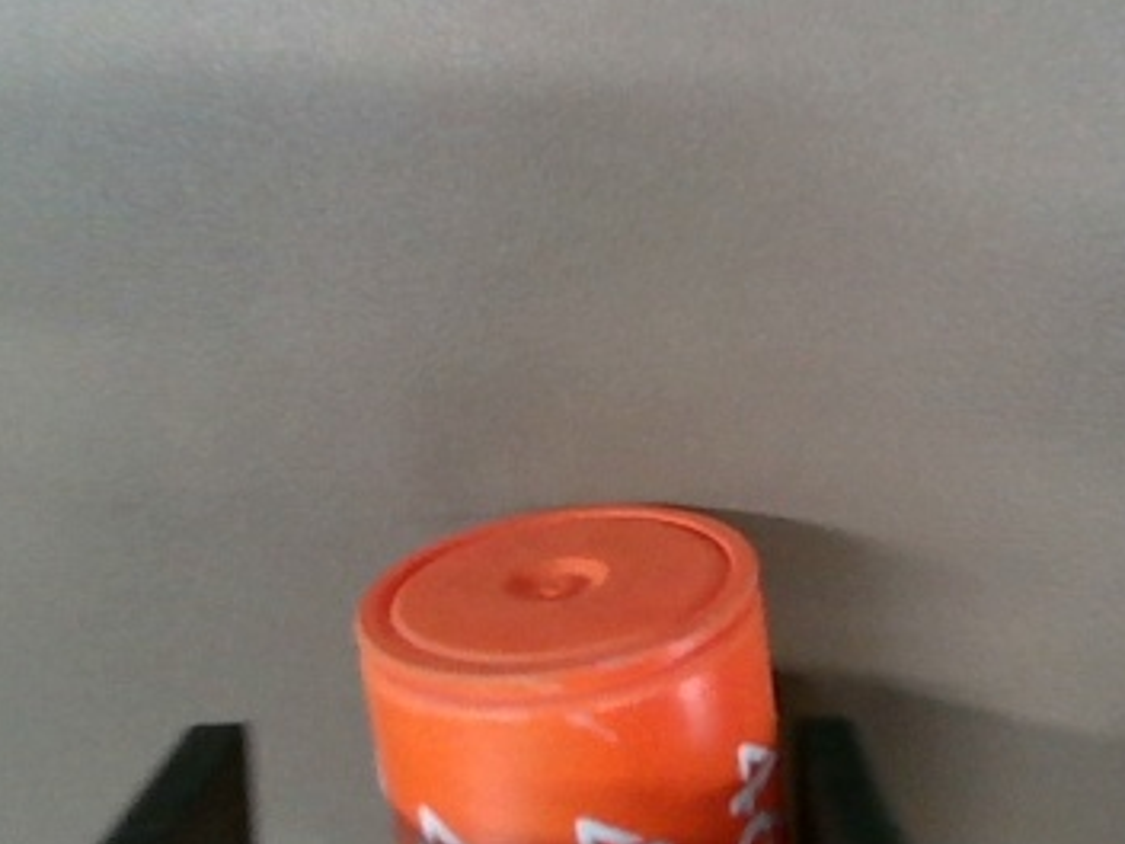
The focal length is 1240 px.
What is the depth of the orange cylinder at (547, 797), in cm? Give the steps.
Physical size ≈ 4.1 cm
Opposite edges: (394, 817), (778, 769)
Size in the image = √((778 - 394)² + (817 - 769)²) = 387 px
Distance = focal length · physical size / size in the image = 1240 · 4.1 / 387 = 13.1 cm
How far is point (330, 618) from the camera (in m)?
0.17
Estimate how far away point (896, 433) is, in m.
0.15
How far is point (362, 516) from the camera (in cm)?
16.8
